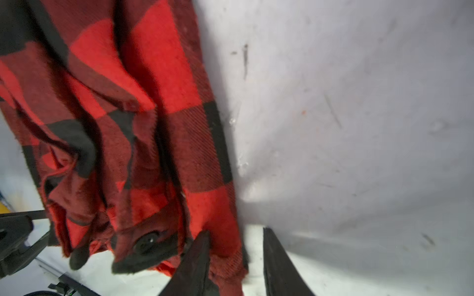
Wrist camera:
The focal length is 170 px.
the fabric at (107, 104) gripper-relative location (centimetres) = left: 6.8 / up: 6.5 / forward: 2.9
